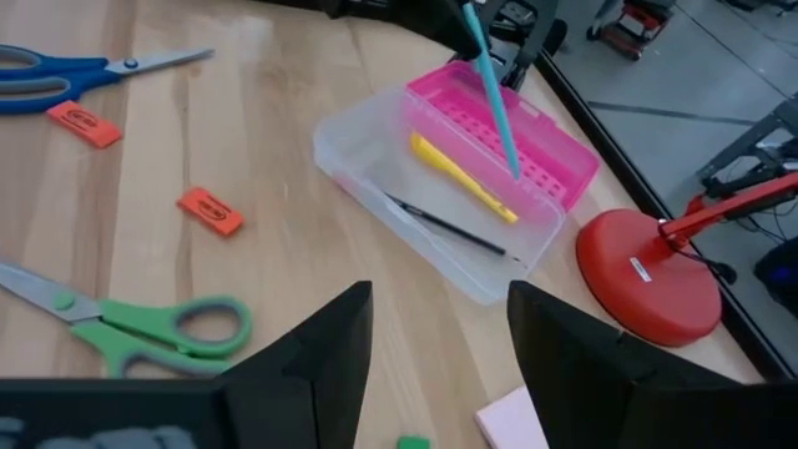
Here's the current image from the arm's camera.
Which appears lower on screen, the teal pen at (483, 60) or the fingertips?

In the 2D image, the fingertips appear lower than the teal pen at (483, 60).

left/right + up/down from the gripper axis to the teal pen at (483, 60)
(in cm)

Move 5.3cm right and 6.7cm up.

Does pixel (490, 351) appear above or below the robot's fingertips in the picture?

Pixel (490, 351) appears below the robot's fingertips in the picture.

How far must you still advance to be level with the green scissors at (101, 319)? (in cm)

The green scissors at (101, 319) is 10.6cm ahead.

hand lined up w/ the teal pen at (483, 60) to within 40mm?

No

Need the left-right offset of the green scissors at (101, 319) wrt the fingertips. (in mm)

Just about 189mm left.

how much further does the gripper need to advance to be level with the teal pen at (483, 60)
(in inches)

Roughly 9.5in ahead of the tips.

